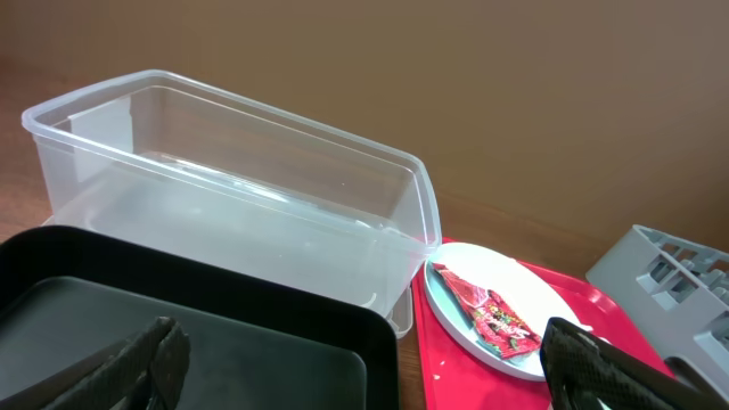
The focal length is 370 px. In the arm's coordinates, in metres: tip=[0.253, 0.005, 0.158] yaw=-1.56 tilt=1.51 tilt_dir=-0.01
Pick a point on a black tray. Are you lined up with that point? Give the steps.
Black tray: at (206, 331)
Spot straight below the gripper: below the picture
Error right in the picture: about -0.064 m
Error up in the picture: about 0.123 m
Picture right, in the arm's axes = (cos(yaw), sin(yaw)) = (cos(-1.56), sin(-1.56)) = (0.011, -1.000)
Picture up, in the arm's axes = (-sin(yaw), cos(yaw)) = (1.000, 0.011)
Move = error right * picture right + error up * picture up = -0.064 * (0.011, -1.000) + 0.123 * (1.000, 0.011) = (0.122, 0.065) m
Goal = tip + move = (0.253, 0.005) + (0.122, 0.065) = (0.375, 0.070) m
Length of the move = sqrt(0.122^2 + 0.065^2) = 0.138 m
Lined up (within 0.02 m)? 0.138 >= 0.02, so no
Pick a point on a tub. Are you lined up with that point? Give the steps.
Tub: at (229, 171)
Spot straight below the gripper: below the picture
Error right in the picture: about -0.117 m
Error up in the picture: about 0.336 m
Picture right, in the arm's axes = (cos(yaw), sin(yaw)) = (cos(-1.56), sin(-1.56)) = (0.011, -1.000)
Picture up, in the arm's axes = (-sin(yaw), cos(yaw)) = (1.000, 0.011)
Move = error right * picture right + error up * picture up = -0.117 * (0.011, -1.000) + 0.336 * (1.000, 0.011) = (0.335, 0.121) m
Goal = tip + move = (0.253, 0.005) + (0.335, 0.121) = (0.588, 0.126) m
Length of the move = sqrt(0.335^2 + 0.121^2) = 0.356 m
Lined up (within 0.02 m)? 0.356 >= 0.02, so no
